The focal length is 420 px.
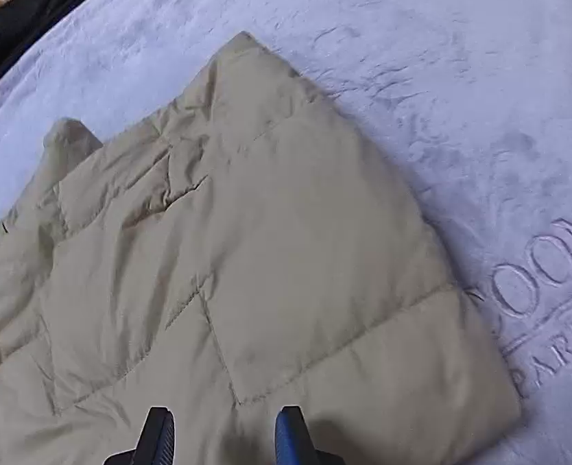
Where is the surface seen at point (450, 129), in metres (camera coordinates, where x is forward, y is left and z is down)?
(0.236, -0.099, -0.065)

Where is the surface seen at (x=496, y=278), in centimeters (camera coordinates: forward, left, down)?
(19.1, -10.5, 1.8)

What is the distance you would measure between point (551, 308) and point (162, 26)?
430mm

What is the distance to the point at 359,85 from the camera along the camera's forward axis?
0.897 ft

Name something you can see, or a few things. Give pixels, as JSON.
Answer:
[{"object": "folded beige quilted jacket", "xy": [198, 291]}]

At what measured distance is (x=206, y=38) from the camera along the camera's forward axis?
0.364 m

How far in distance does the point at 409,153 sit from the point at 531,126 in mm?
82

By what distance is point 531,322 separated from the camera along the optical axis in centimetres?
17.6

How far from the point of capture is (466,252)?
20.1 centimetres

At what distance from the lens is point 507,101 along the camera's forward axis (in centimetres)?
23.1

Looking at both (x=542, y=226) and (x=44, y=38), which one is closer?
(x=542, y=226)

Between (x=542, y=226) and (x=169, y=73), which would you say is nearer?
(x=542, y=226)

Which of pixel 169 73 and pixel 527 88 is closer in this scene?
pixel 527 88

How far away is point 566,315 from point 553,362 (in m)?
0.025

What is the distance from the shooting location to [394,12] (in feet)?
0.966

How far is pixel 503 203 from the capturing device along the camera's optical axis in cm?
20.7

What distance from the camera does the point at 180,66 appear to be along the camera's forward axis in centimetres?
36.4
